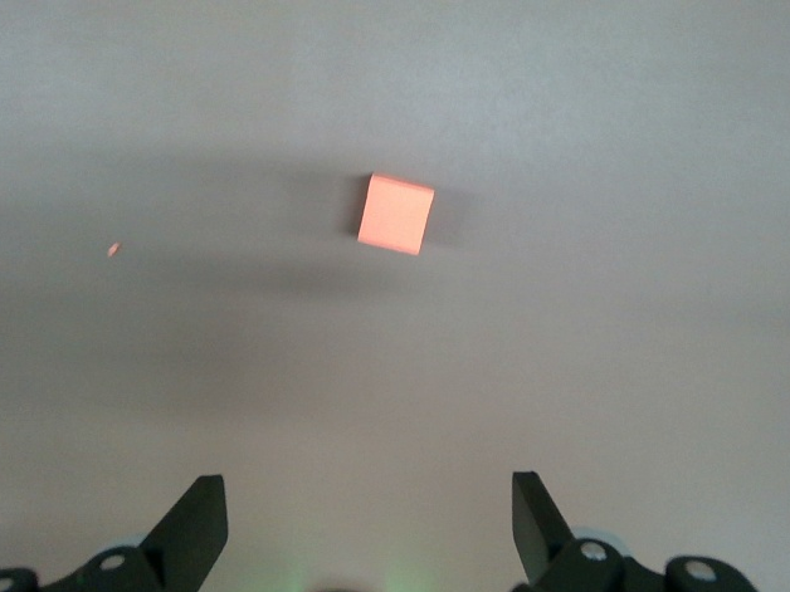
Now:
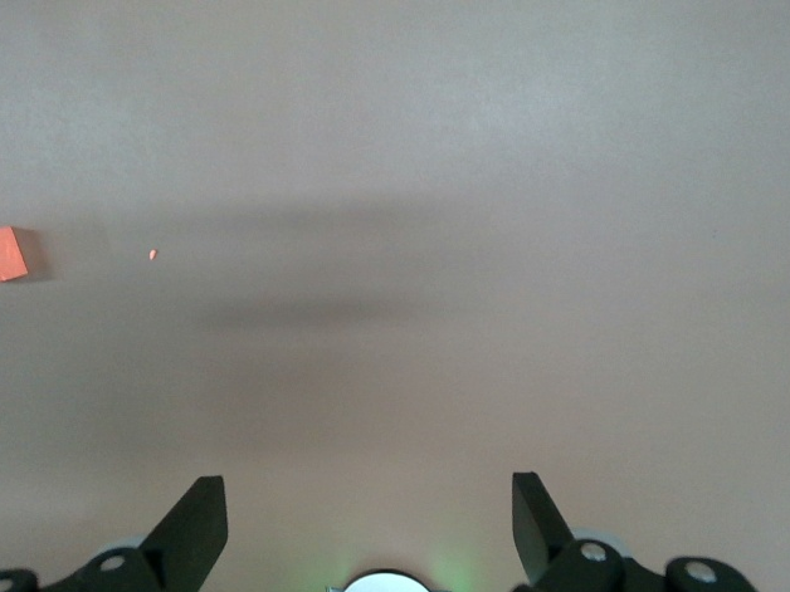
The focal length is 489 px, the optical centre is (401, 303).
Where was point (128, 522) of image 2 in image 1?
[57, 534]
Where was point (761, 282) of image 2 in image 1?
[744, 336]
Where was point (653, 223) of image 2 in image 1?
[652, 269]
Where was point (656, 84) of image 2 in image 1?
[675, 129]
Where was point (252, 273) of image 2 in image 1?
[222, 281]
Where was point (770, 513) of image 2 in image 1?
[716, 549]
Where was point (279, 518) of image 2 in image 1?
[230, 536]
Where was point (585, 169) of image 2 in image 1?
[593, 207]
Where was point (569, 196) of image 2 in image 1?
[572, 234]
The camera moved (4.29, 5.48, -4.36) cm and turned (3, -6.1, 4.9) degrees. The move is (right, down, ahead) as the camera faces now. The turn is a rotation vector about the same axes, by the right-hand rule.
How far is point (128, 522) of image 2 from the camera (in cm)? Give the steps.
Same point in image 1: (57, 534)
Lens distortion: small
Without the rotation = (57, 534) rotated by (-3, 6.1, -4.9) degrees = (142, 576)
Parallax in y = 576 - 522 = 54 px
Pixels from centre = 576 - 303 = 273 px
Depth = (focal length × move down - pixels from centre × move ahead) / parallax = (489 × 5.48 - 273 × (-4.36)) / 54 = (2679.72 - (-1190.28)) / 54 = 3870 / 54 = 71.7 cm
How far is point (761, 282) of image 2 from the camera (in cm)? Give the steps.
Same point in image 1: (744, 336)
Lens distortion: small
Without the rotation = (744, 336) rotated by (-3, 6.1, -4.9) degrees = (833, 331)
Parallax in x = 833 - 761 = 72 px
Pixels from centre = 833 - 401 = 432 px
Depth = (focal length × move right - pixels from centre × move ahead) / parallax = (489 × 4.29 - 432 × (-4.36)) / 72 = (2097.81 - (-1883.52)) / 72 = 3981.33 / 72 = 55.3 cm
